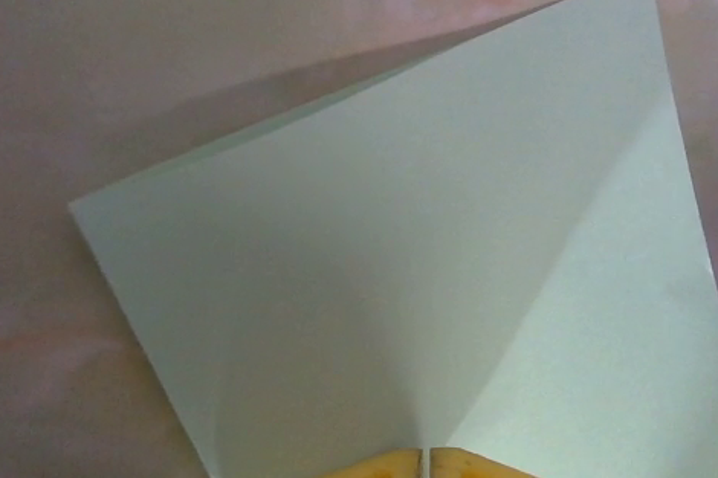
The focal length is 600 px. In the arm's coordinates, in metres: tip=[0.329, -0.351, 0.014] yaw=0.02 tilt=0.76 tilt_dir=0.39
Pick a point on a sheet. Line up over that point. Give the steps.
Sheet: at (434, 269)
Spot straight below the gripper: (425, 439)
Offset right in the image ≈ 0.000 m
Offset up in the image ≈ 0.029 m
Image right, in the arm's axes = (cos(yaw), sin(yaw)) = (cos(0.02), sin(0.02)) = (1.000, 0.020)
Image up, in the arm's axes = (-sin(yaw), cos(yaw)) = (-0.020, 1.000)
Move = offset right · image right + offset up · image up = 0.000 · (1.000, 0.020) + 0.029 · (-0.020, 1.000) = (-0.001, 0.029) m
Target = tip + move = (0.329, -0.351) + (-0.001, 0.029) = (0.328, -0.322) m
Distance to move = √((-0.001)² + 0.029²) = 0.029 m
Lined up already (within 0.02 m)? 0.029 ≥ 0.02, so no
